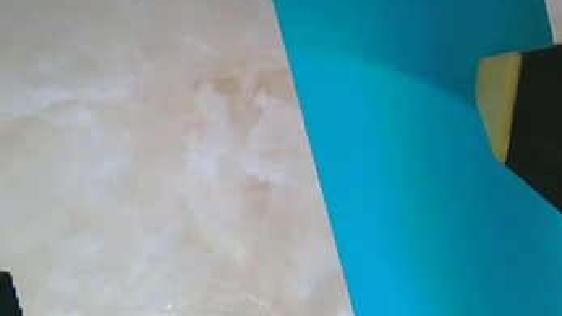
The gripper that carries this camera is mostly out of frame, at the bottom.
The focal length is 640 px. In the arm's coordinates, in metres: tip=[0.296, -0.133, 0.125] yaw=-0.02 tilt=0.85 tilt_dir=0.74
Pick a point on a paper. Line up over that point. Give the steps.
Paper: at (418, 104)
Going straight down, the gripper lands at: (76, 222)
Offset right in the picture ≈ 0.119 m
Offset up in the picture ≈ 0.036 m
Picture right, in the arm's axes = (cos(yaw), sin(yaw)) = (cos(-0.02), sin(-0.02)) = (1.000, -0.020)
Picture up, in the arm's axes = (-sin(yaw), cos(yaw)) = (0.020, 1.000)
Move = offset right × picture right + offset up × picture up = 0.119 × (1.000, -0.020) + 0.036 × (0.020, 1.000) = (0.120, 0.034) m
Target = tip + move = (0.296, -0.133) + (0.120, 0.034) = (0.416, -0.099) m
Length of the move = √(0.120² + 0.034²) = 0.125 m
Lined up before moving (within 0.02 m)? 0.125 ≥ 0.02, so no
